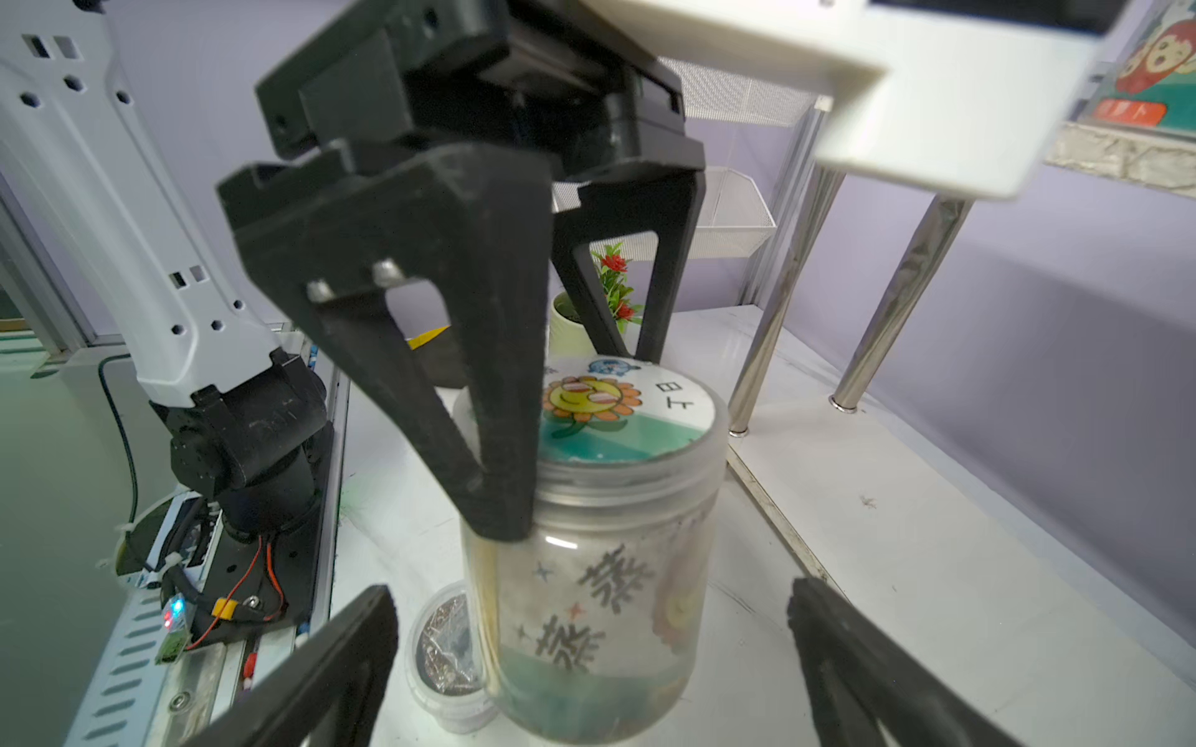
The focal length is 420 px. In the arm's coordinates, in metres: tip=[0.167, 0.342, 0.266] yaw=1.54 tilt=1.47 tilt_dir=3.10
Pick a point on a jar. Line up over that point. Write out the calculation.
Jar: pixel (587, 597)
Spot straight below the gripper: (584, 643)
Error right in the picture: about 0.000 m
Error up in the picture: about 0.005 m
Picture right, in the arm's axes = (cos(yaw), sin(yaw)) = (cos(1.54), sin(1.54)) = (0.031, 1.000)
Picture up, in the arm's axes = (-sin(yaw), cos(yaw)) = (-1.000, 0.031)
Move = error right * picture right + error up * picture up = 0.000 * (0.031, 1.000) + 0.005 * (-1.000, 0.031) = (-0.005, 0.000) m
Target = tip + move = (0.167, 0.342) + (-0.005, 0.000) = (0.162, 0.342) m
Length of the move = sqrt((-0.005)^2 + 0.000^2) = 0.005 m
Lined up before the move (within 0.02 m)? 0.005 < 0.02, so yes
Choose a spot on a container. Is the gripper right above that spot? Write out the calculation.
Container: pixel (438, 660)
Spot straight below the gripper: (584, 643)
Error right in the picture: about -0.068 m
Error up in the picture: about 0.068 m (measured parallel to the ground, though from here the point appears below the landing spot)
Picture right, in the arm's axes = (cos(yaw), sin(yaw)) = (cos(1.54), sin(1.54)) = (0.031, 1.000)
Picture up, in the arm's axes = (-sin(yaw), cos(yaw)) = (-1.000, 0.031)
Move = error right * picture right + error up * picture up = -0.068 * (0.031, 1.000) + 0.068 * (-1.000, 0.031) = (-0.070, -0.066) m
Target = tip + move = (0.167, 0.342) + (-0.070, -0.066) = (0.097, 0.276) m
Length of the move = sqrt((-0.070)^2 + (-0.066)^2) = 0.096 m
Lined up (within 0.02 m)? 0.096 >= 0.02, so no
